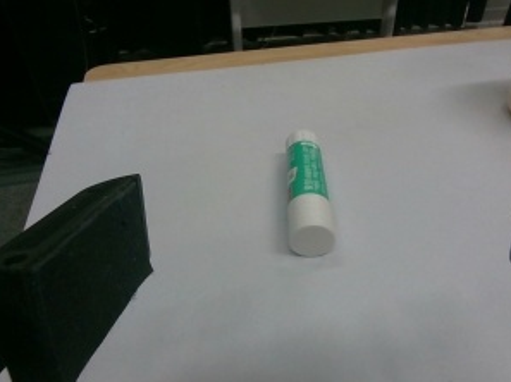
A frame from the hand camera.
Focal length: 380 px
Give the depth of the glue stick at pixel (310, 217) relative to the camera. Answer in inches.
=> 8.0
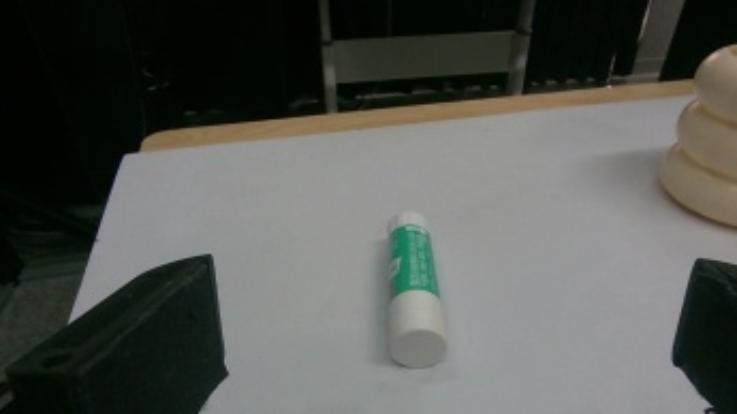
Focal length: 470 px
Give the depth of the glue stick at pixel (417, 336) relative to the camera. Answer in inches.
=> 8.0
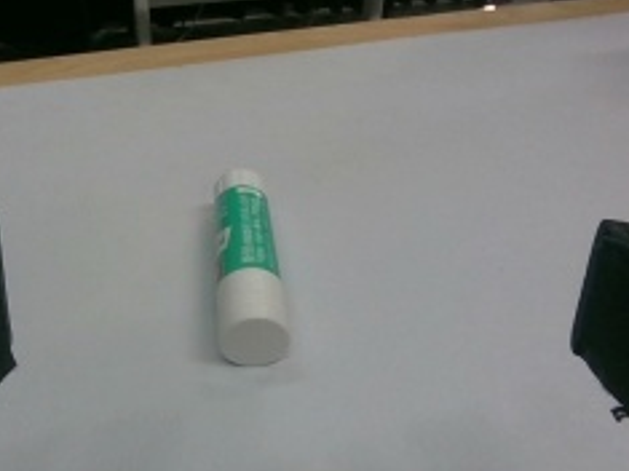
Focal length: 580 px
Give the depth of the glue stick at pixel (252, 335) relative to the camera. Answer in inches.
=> 8.1
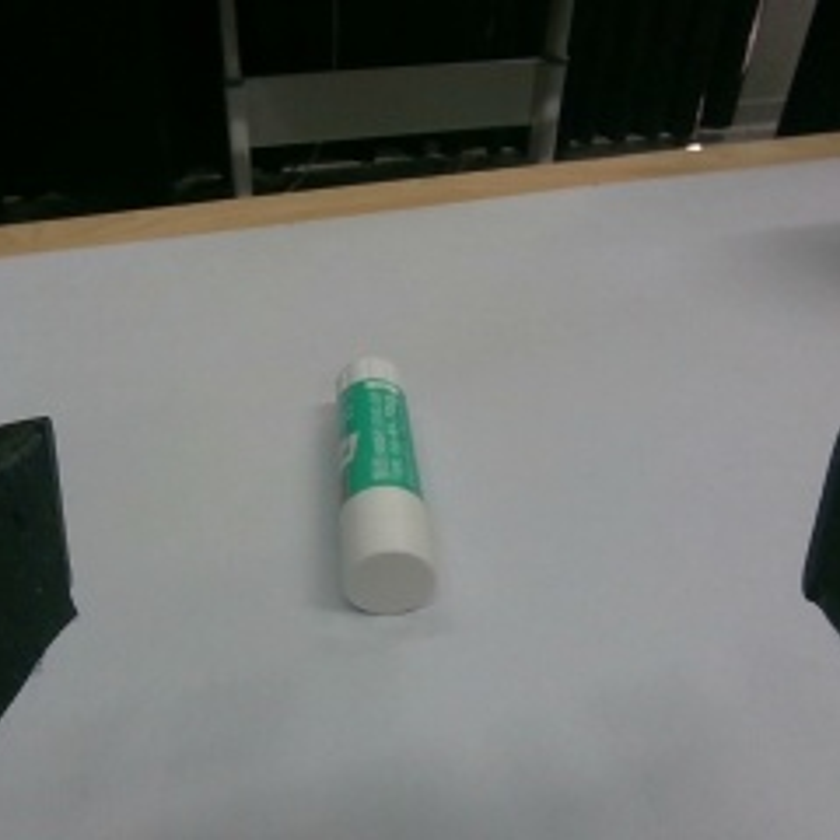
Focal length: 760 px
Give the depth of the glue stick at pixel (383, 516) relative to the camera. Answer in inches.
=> 8.3
